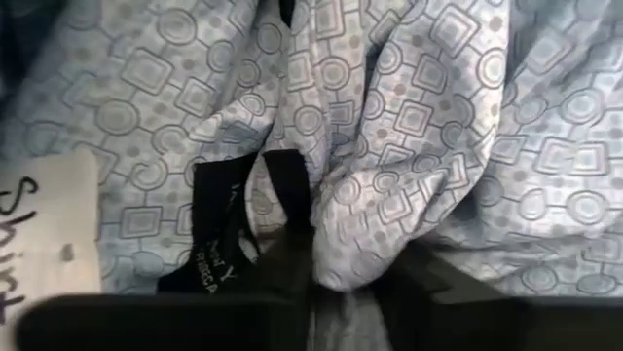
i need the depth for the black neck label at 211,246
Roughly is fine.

10 centimetres

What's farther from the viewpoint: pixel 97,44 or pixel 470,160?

pixel 97,44

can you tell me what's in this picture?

a close-up of crumpled light grey cloth printed with squares and circles, with a black label, a piece of paper with handwriting at the left and dark gripper fingers at the bottom.

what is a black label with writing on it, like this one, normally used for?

it's normally used to show things like the brand, size or care info.

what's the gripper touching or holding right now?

a fold of grey patterned fabric

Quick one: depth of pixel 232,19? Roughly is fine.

10 centimetres

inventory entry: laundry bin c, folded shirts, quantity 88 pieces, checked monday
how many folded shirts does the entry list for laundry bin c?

it lists 88 pieces.

